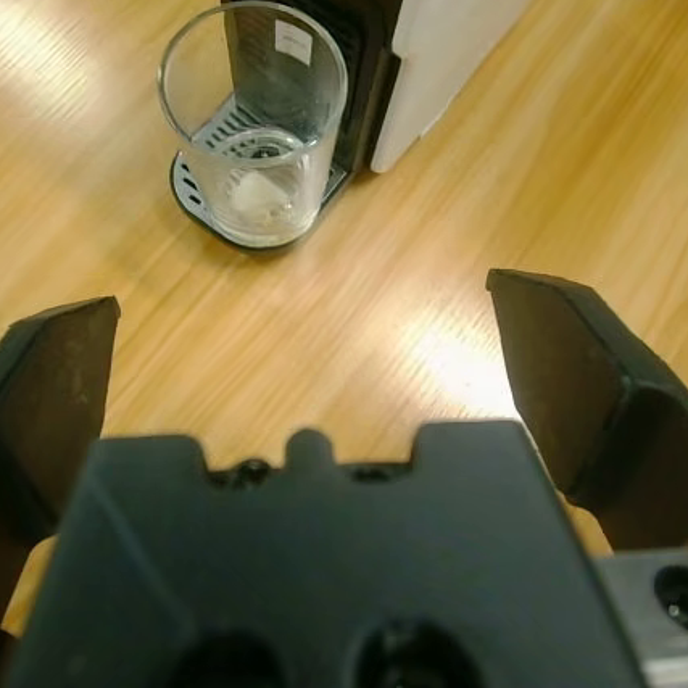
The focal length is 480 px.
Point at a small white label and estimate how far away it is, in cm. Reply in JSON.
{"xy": [290, 39], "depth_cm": 20.4}
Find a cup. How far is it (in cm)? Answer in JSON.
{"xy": [248, 147], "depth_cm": 26.6}
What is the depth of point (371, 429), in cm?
25.8
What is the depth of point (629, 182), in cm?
30.3
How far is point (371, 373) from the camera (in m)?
0.266
